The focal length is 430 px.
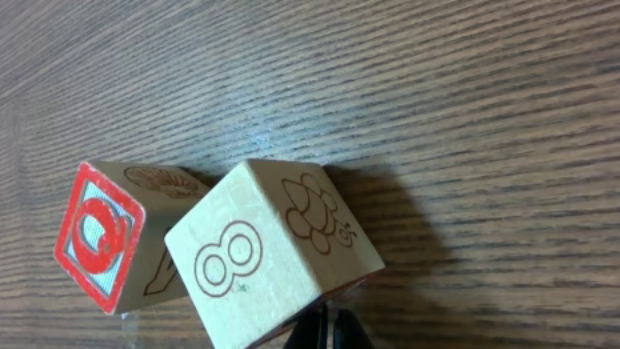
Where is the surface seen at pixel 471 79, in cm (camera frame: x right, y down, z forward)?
(3.5, -2.1, 9.1)

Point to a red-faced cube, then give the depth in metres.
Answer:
[100,237], 0.108 metres

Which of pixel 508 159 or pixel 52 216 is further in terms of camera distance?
pixel 52 216

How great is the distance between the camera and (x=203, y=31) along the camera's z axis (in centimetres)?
13.4

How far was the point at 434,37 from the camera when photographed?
0.096m

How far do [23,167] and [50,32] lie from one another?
58 mm

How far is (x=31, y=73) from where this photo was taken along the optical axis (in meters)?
0.188

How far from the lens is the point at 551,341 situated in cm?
8.2

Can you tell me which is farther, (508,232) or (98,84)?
(98,84)

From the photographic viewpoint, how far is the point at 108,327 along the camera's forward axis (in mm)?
154

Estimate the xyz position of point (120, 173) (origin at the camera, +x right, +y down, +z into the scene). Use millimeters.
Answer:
(-48, 0, 112)

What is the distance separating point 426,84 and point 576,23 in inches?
1.23

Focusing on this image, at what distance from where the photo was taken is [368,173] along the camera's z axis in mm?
103

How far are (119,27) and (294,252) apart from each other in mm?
121

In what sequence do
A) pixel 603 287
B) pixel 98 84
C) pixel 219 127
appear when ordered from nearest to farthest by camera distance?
1. pixel 603 287
2. pixel 219 127
3. pixel 98 84

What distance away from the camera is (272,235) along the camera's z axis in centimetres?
8.1

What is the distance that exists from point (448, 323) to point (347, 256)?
0.027 meters

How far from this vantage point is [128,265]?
10.3 centimetres
